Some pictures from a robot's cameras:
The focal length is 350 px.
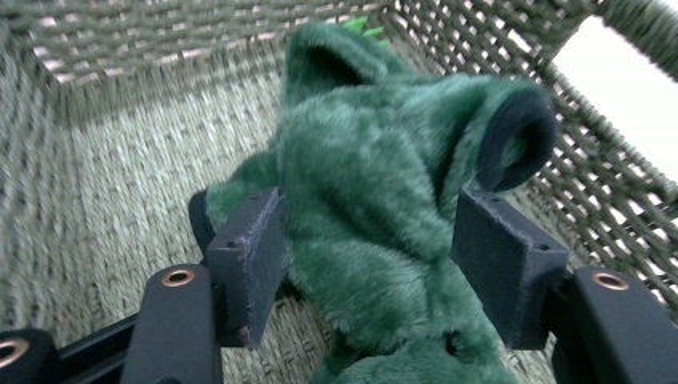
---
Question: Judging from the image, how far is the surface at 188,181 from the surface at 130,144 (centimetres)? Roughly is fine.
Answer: 5 cm

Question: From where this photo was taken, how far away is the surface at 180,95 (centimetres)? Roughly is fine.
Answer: 24 cm

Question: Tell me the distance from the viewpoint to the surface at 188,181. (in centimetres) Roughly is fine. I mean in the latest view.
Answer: 21 cm

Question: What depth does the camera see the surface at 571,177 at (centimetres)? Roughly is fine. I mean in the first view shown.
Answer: 19 cm

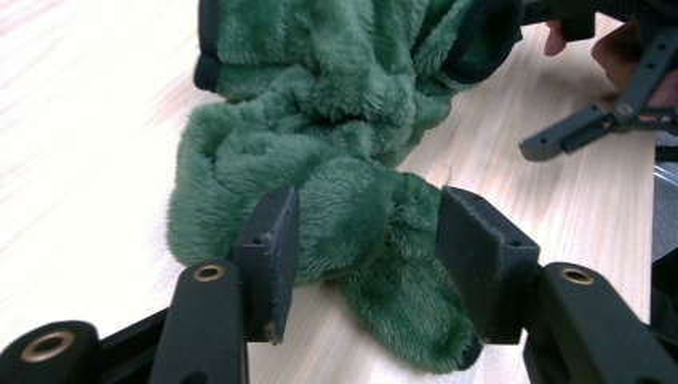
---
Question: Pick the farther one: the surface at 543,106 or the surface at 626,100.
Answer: The surface at 543,106

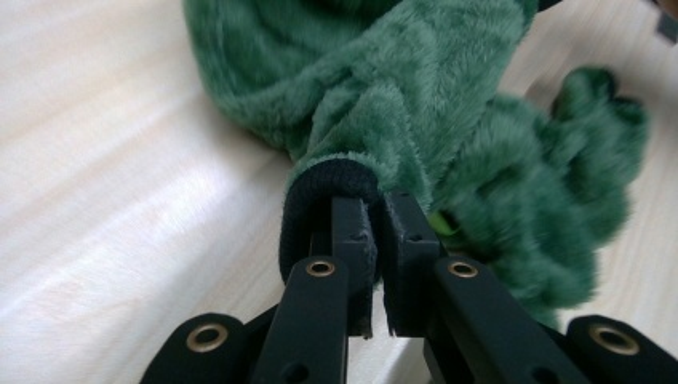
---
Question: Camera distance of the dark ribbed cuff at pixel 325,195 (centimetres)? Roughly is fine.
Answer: 9 cm

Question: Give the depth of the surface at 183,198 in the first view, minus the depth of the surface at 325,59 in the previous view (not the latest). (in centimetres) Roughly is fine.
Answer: 6 cm

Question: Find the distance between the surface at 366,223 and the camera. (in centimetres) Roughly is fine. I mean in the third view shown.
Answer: 8 cm

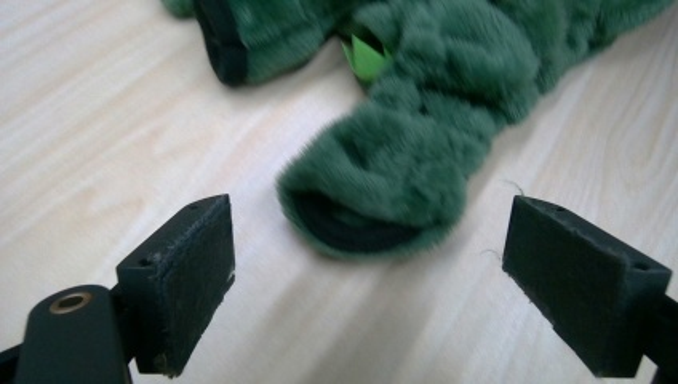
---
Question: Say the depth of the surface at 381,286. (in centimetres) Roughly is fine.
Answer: 13 cm

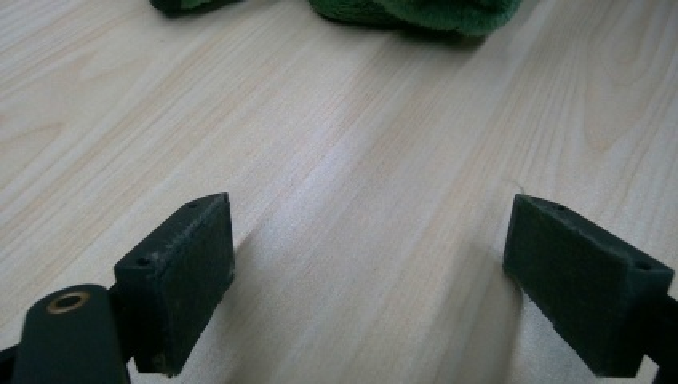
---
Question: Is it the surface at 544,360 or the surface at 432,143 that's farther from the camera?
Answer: The surface at 432,143

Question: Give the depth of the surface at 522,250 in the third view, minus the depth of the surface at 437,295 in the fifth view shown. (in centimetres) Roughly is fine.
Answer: 3 cm

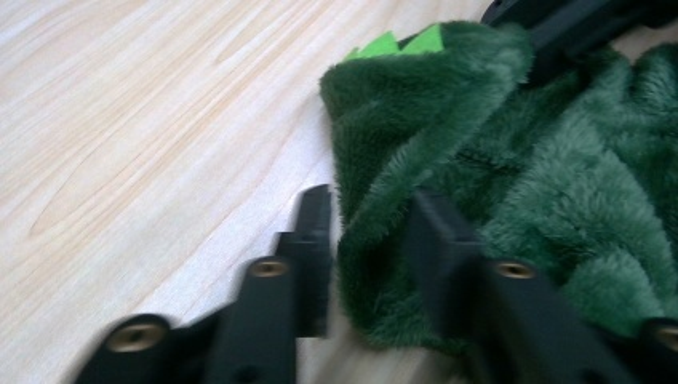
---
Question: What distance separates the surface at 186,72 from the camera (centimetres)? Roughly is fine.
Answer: 16 cm

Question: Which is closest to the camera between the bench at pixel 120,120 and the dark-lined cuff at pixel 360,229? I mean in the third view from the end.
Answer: The dark-lined cuff

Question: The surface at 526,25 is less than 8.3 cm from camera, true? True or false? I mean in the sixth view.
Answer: False

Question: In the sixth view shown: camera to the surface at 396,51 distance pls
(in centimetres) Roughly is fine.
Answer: 10 cm

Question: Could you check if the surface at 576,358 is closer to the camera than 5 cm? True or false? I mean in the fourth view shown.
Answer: False

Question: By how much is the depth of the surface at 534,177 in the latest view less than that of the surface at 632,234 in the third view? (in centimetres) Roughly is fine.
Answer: 12 cm

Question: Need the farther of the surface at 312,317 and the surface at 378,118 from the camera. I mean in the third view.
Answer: The surface at 378,118

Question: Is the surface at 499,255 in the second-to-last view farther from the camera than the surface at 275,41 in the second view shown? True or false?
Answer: False

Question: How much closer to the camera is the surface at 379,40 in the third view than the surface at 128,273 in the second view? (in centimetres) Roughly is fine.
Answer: 3 cm

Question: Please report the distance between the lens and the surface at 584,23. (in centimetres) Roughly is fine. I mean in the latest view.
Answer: 10 cm

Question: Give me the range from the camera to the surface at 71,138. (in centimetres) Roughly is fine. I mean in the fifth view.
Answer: 12 cm

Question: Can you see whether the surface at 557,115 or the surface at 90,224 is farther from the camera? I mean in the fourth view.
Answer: The surface at 557,115

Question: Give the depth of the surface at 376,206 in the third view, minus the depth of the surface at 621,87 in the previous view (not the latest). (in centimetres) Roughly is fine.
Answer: -4 cm

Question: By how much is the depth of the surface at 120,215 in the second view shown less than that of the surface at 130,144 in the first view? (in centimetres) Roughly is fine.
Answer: 5 cm

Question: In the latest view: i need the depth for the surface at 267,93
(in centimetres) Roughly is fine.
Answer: 15 cm

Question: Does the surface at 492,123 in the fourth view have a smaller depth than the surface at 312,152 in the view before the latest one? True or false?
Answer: False

